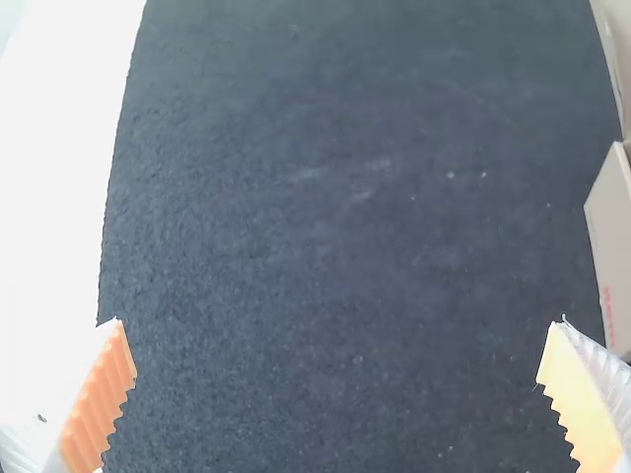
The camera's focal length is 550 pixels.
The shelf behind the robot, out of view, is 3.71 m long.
Q1. Based on this photo, what's the distance between the surface at column 167, row 253 and the box located at column 613, row 218? (in m)
A1. Around 0.329 m

Q2. Depth to the box located at column 613, row 218, please. (in m)
A2. Around 0.321 m

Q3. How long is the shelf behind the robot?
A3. 3.71 m

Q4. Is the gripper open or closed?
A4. It's open.

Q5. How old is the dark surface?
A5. Can't tell from the photo.

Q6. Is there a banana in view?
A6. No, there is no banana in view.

